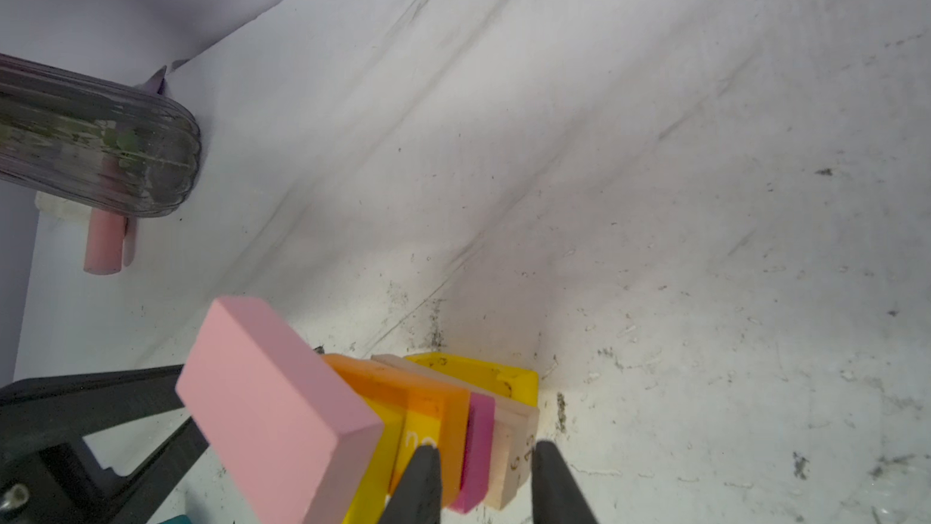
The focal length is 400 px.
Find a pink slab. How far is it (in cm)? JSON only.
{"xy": [290, 430], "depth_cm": 9.0}
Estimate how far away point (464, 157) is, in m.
0.223
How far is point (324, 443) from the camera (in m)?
0.085
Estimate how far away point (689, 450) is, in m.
0.153
